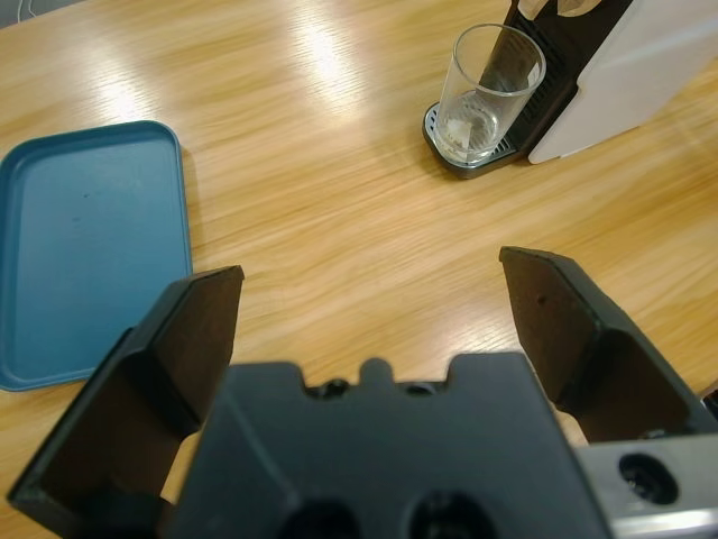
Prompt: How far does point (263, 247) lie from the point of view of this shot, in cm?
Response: 30.9

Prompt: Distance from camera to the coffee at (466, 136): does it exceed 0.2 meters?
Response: Yes

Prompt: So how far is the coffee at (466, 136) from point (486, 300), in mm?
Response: 148

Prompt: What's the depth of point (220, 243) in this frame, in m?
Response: 0.307

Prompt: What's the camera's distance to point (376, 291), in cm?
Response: 30.5

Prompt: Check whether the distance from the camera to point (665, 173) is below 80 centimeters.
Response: Yes

